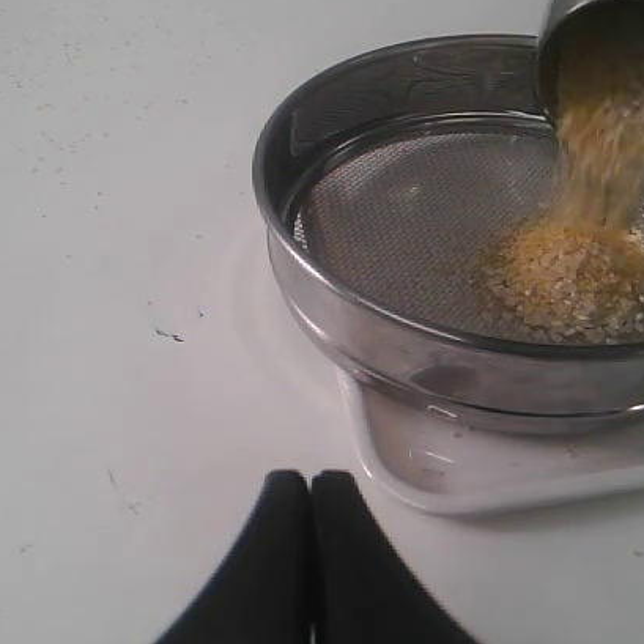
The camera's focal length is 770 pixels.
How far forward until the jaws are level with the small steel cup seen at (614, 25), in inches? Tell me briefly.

Around 6.7 in to go.

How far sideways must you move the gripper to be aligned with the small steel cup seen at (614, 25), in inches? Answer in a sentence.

I'd say 4.0 in to the right.

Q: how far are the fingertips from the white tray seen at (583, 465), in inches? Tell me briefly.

7.0 in in a straight line.

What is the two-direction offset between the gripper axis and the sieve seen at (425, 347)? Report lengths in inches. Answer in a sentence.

In the gripper frame, pointing the fingers straight at the sieve seen at (425, 347) calls for a shift of 1.6 in to the right and 0.9 in down.

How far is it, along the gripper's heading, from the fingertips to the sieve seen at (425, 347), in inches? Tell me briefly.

Roughly 5.1 in.

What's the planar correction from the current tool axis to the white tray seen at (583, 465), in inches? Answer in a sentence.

Aligning the claw with the white tray seen at (583, 465) in the gripper frame takes 3.8 in to the right and 2.7 in down.

